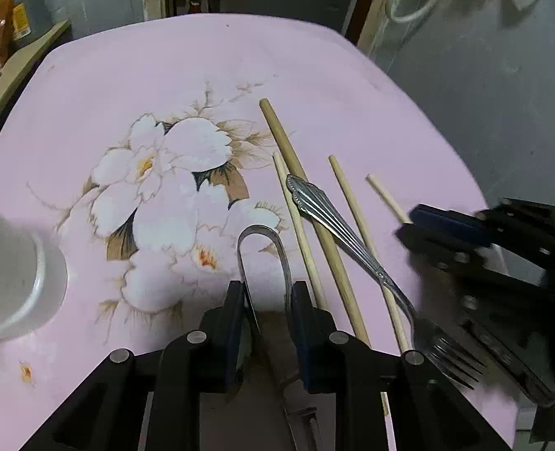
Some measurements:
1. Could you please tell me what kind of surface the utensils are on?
A pink, flower-printed tabletop
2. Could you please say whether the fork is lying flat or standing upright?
The fork is lying flat.
3. I want to know how far the ornate silver fork at (347, 235) is from the pink flower-printed counter at (139, 82). Report lengths in inches. Digits only.
8.6
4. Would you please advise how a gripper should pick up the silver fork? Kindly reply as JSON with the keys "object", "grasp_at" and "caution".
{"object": "silver fork", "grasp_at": "the middle of the handle", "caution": "avoid the tines and the thin sticks lying nearby"}
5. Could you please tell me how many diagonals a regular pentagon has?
Five diagonals
6. What depth would a depth sensor at the camera report for the peeler-like utensil at (259, 229), in inches? Digits only.
5.6
7. Give me the depth of the ornate silver fork at (347, 235). Report lengths in inches. Digits only.
5.9
8. What's the camera depth reading for the point at (437, 318), in inches? Digits only.
5.3
